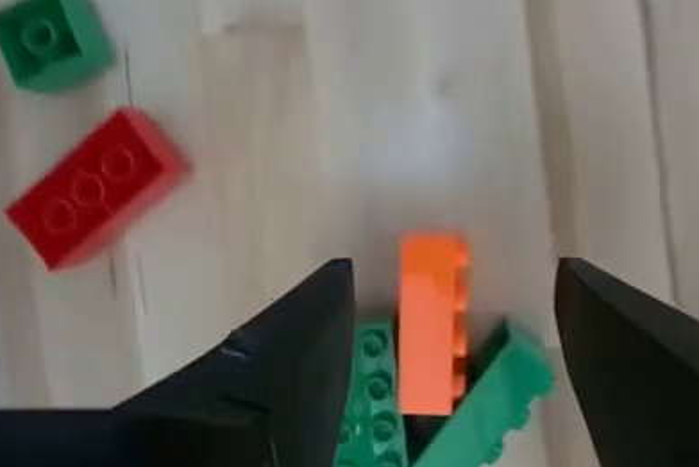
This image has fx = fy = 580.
What distance separates the red block at column 124, row 167 from the camera? (in centimeters) 22.1 cm.
Okay, and how long is the red block at column 124, row 167? (in centimeters) 6.5 cm.
Based on this photo, what's the distance between the red block at column 124, row 167 and the green block at column 52, row 42? (in centimeters) 5.5 cm.
